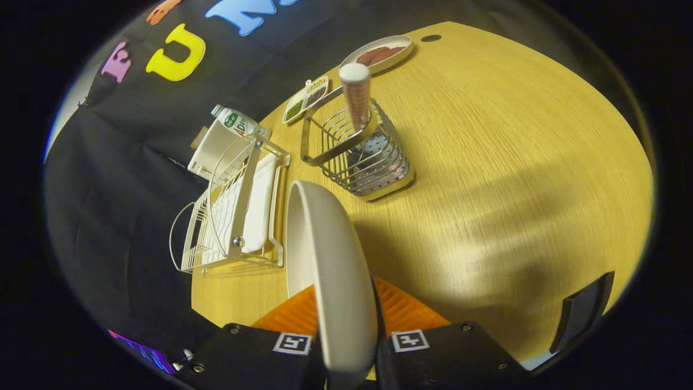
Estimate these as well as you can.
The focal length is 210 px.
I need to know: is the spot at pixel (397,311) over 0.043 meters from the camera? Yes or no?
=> yes
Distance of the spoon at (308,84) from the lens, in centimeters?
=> The spoon at (308,84) sits about 55.2 centimeters away.
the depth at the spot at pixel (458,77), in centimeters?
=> It's roughly 24.7 centimeters from the lens.
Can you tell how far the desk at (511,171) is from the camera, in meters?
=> I'd estimate 0.150 meters.
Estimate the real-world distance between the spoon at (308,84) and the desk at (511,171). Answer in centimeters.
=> About 60.5 centimeters.
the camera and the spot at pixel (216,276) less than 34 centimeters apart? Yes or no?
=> no
